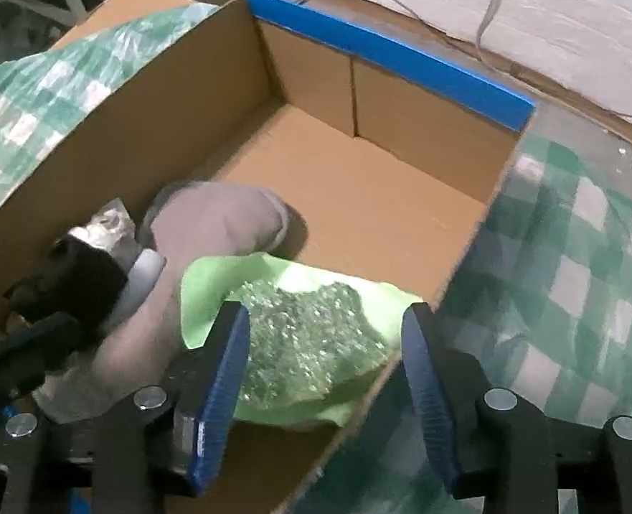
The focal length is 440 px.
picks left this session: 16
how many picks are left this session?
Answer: There are 16 picks left this session.
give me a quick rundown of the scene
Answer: A gripper with blue-faced fingers is over an open cardboard box. Inside are a light green item with a shiny, crinkled middle, a soft grey item, and a dark bundle next to something silvery. Green and white checked material shows on both sides.
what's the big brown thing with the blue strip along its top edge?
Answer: It's an open cardboard box.
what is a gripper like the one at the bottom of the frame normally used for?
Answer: Grasping and moving objects
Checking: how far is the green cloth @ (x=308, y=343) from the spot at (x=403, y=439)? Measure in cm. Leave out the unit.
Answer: 10
